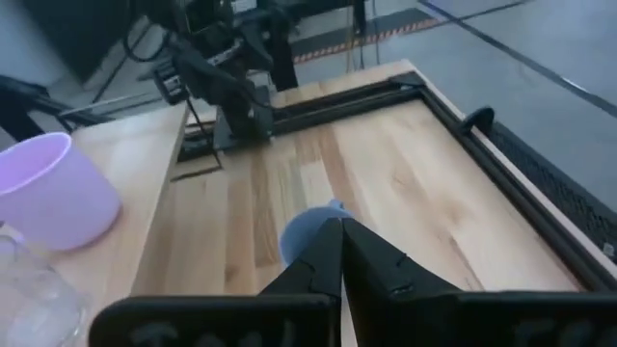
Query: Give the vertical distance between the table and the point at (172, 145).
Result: roughly 14.7 cm
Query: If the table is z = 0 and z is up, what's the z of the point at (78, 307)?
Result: roughly 15.2 cm
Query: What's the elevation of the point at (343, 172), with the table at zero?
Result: roughly 0.0 cm
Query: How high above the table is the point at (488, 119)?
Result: roughly 1.9 cm
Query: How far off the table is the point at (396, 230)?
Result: roughly 0.0 cm
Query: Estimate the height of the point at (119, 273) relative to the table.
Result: roughly 15.0 cm
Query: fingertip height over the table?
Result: roughly 28.0 cm
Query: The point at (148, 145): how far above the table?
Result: roughly 14.8 cm
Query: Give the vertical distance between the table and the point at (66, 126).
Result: roughly 14.9 cm
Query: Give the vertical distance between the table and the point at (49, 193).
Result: roughly 22.3 cm
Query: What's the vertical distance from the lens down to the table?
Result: roughly 37.0 cm
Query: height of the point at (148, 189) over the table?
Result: roughly 14.8 cm
